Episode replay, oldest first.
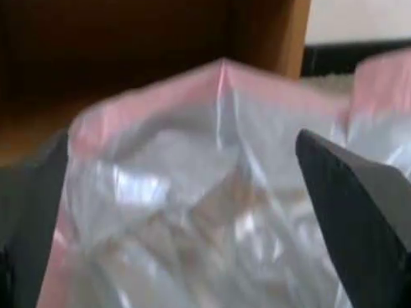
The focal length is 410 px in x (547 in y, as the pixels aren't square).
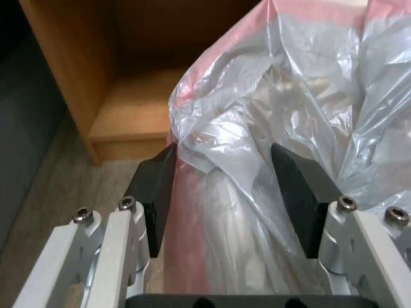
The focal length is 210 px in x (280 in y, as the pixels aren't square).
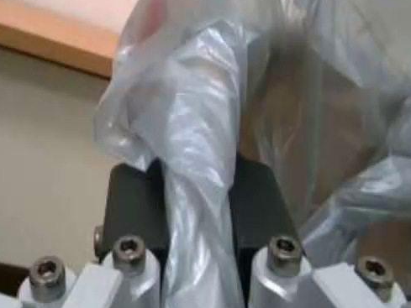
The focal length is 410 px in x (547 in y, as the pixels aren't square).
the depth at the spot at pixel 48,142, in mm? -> 330
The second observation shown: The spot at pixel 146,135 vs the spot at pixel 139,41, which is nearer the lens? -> spot at pixel 146,135
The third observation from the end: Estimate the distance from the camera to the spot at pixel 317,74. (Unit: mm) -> 833
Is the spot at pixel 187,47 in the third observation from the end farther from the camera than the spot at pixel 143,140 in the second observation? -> yes
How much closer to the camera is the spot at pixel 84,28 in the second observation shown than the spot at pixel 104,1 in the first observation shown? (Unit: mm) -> 222
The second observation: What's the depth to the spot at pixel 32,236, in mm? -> 390
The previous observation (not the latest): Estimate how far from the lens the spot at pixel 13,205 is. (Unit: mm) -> 393
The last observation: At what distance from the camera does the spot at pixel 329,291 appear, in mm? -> 85
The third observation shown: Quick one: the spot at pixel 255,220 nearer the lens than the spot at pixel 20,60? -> yes
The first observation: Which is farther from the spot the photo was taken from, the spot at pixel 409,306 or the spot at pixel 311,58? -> spot at pixel 311,58
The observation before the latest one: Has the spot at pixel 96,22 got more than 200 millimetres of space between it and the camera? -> yes
